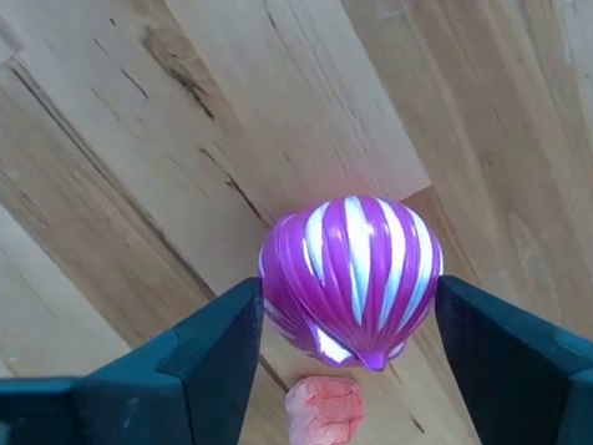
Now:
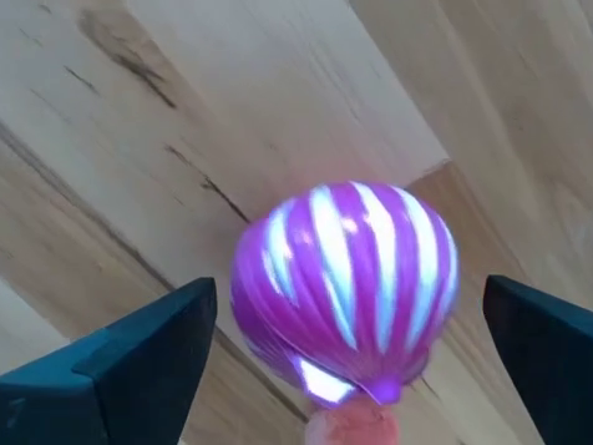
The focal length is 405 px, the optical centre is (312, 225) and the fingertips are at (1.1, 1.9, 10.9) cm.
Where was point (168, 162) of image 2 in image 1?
[200, 161]
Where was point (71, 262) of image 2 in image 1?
[103, 236]
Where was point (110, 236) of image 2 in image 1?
[140, 216]
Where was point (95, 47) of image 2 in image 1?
[152, 60]
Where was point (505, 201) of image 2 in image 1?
[471, 223]
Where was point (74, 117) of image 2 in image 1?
[124, 116]
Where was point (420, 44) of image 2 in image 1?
[418, 90]
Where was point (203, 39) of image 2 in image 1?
[244, 65]
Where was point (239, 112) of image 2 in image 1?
[265, 127]
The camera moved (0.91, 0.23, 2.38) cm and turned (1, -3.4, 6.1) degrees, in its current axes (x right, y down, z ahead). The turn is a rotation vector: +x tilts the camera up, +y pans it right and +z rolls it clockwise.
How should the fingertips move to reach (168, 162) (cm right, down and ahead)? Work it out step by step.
Same point in image 1: (200, 161)
Lens distortion: small
Without the rotation = (200, 161) rotated by (-1, 3.4, -6.1) degrees = (220, 180)
Shift in x = 220 - 168 = 52 px
Pixels from centre = 220 - 312 = -92 px
Depth = (focal length × move right - pixels from centre × move ahead) / shift = (405 × 0.91 - (-92) × 2.38) / 52 = (368.55 - (-218.96)) / 52 = 587.51 / 52 = 11.3 cm
Right of the camera = (x - centre x) × depth / focal length = (168 - 312) × 11.3 / 405 = -4.0 cm
Down from the camera = (y - centre y) × depth / focal length = (162 - 225) × 11.3 / 405 = -1.8 cm
Offset = (right, down, depth) - fingertips = (-4.0, -1.8, 11.3) - (1.1, 1.9, 10.9) = (-5.1, -3.7, 0.4) cm
Would the fingertips close on that exact spot? no
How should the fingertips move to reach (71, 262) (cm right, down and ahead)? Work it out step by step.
Same point in image 1: (103, 236)
Lens distortion: small
Without the rotation = (103, 236) rotated by (-1, 3.4, -6.1) degrees = (135, 263)
Shift in x = 135 - 71 = 64 px
Pixels from centre = 135 - 312 = -177 px
Depth = (focal length × move right - pixels from centre × move ahead) / shift = (405 × 0.91 - (-177) × 2.38) / 64 = (368.55 - (-421.26)) / 64 = 789.81 / 64 = 12.3 cm
Right of the camera = (x - centre x) × depth / focal length = (71 - 312) × 12.3 / 405 = -7.3 cm
Down from the camera = (y - centre y) × depth / focal length = (262 - 225) × 12.3 / 405 = 1.1 cm
Offset = (right, down, depth) - fingertips = (-7.3, 1.1, 12.3) - (1.1, 1.9, 10.9) = (-8.4, -0.8, 1.4) cm
Would the fingertips close on that exact spot? no
